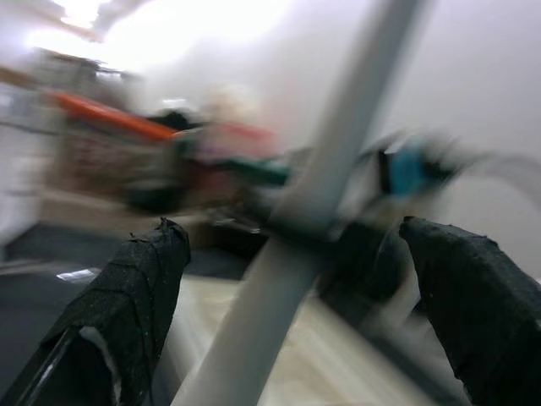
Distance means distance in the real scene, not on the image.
- distance from pixel (537, 309) to pixel (107, 356): 77 millimeters
- depth of pixel (447, 293): 80 millimeters
- pixel (150, 305) camera depth: 73 millimeters
- camera depth of pixel (341, 359): 605 millimeters
- pixel (107, 356) range from camera: 60 millimeters
- lens-to-pixel (149, 357) distance: 73 millimeters
